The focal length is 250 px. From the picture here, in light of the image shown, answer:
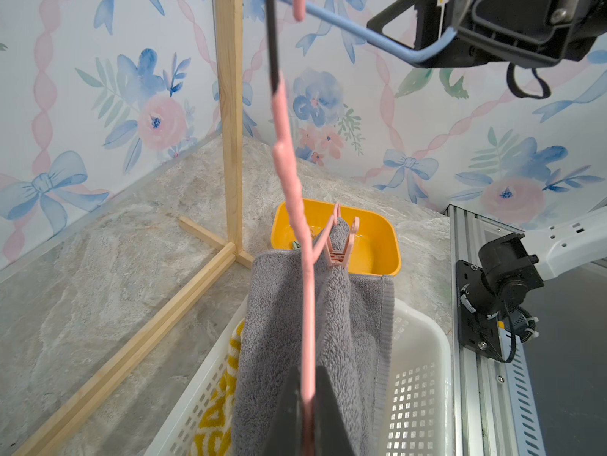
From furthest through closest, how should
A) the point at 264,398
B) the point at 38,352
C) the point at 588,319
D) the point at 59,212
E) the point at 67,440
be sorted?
the point at 588,319
the point at 59,212
the point at 38,352
the point at 67,440
the point at 264,398

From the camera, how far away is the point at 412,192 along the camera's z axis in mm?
766

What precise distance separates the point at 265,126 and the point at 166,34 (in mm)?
334

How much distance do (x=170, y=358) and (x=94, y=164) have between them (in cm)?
39.7

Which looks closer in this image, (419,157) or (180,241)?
(180,241)

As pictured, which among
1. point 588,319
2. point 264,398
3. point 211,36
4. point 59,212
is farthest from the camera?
point 211,36

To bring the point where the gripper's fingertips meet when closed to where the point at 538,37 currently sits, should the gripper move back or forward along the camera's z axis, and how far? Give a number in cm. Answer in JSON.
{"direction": "forward", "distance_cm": 6.5}

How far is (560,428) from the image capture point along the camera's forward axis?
377 millimetres

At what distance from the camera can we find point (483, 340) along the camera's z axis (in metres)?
0.451

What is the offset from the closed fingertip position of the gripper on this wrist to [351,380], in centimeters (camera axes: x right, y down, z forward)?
(3.1, 4.6, 7.9)

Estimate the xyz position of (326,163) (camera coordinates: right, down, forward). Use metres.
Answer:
(0.075, -0.192, 0.824)

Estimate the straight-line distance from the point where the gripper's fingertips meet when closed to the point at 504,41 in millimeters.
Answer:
214

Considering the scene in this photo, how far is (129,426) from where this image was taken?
30.8 cm

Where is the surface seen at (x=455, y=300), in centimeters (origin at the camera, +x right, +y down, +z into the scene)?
(31.1, 14.0, 51.4)

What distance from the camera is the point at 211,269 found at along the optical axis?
42.3 cm

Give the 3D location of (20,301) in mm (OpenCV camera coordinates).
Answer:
(-423, 102, 386)

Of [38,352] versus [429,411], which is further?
[38,352]

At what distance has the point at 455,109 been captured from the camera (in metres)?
0.598

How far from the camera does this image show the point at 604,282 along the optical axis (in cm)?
60.8

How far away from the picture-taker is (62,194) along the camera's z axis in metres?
0.479

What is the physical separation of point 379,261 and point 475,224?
36.5 centimetres

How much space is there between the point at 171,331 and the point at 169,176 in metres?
0.375

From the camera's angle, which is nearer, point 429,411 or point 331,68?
point 429,411

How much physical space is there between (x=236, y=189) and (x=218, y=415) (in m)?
0.260

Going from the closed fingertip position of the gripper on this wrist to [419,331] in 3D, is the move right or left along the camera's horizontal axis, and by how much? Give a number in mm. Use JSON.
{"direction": "right", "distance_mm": 160}

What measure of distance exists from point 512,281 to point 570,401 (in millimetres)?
213

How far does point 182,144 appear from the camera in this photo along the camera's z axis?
716 mm
